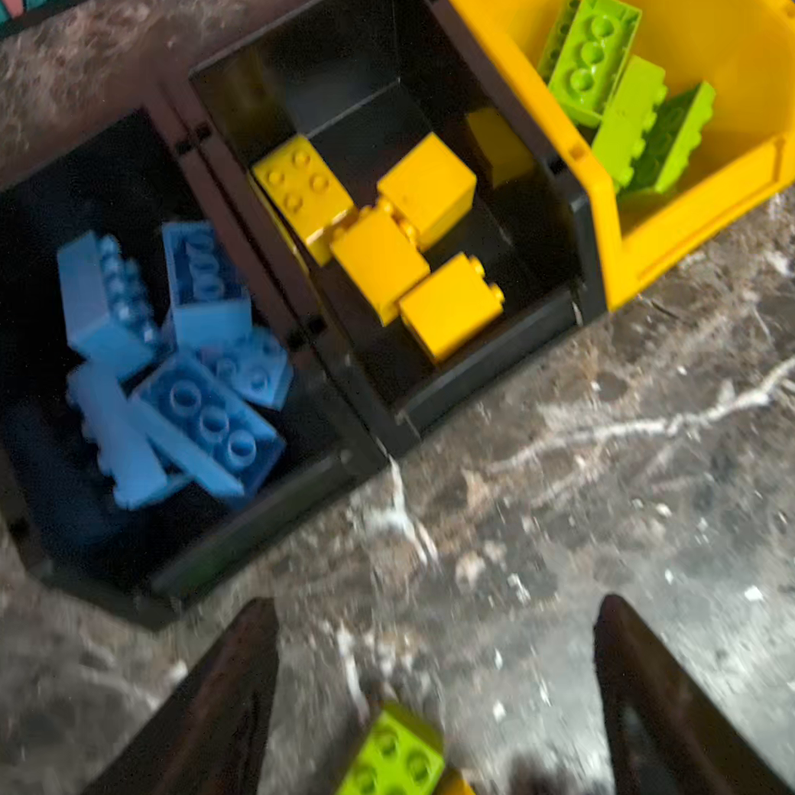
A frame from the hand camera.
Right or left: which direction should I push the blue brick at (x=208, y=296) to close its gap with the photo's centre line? Right
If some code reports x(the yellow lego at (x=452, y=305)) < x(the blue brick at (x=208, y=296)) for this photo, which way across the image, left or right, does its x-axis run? Left
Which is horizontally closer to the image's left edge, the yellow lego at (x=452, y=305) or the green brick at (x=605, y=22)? The yellow lego
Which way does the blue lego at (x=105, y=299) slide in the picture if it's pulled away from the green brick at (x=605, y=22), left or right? Left
